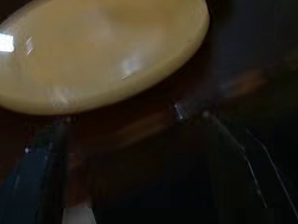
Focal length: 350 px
### Which one's further back, the spot at <56, 102> or the spot at <22, 214>?
spot at <56, 102>

### The spot at <22, 214> is how far from the spot at <205, 26>? (Unit: mm) Leave out the unit.
230

### closer to camera: the spot at <48, 33> or the spot at <39, 152>?
spot at <39, 152>

### Distance from camera: which is greater, the spot at <282, 208> or the spot at <205, 26>?
spot at <205, 26>

### What is the distance between the camera and the spot at <104, 12>? (Unit: mm) Leave out the unit.
337

